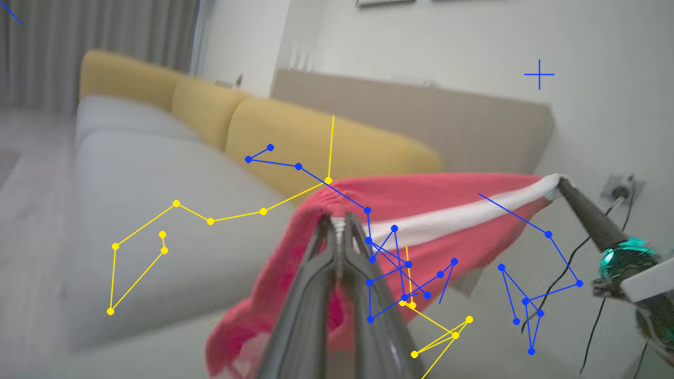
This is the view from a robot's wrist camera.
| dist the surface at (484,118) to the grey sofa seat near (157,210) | 96 cm |
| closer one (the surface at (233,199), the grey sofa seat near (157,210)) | The grey sofa seat near (157,210) |
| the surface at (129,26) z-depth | 245 cm |
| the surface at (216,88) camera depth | 162 cm |
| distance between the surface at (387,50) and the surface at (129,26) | 274 cm |
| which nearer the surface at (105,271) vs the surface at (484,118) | The surface at (105,271) |
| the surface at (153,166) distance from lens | 79 cm |
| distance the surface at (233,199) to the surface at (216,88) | 124 cm |
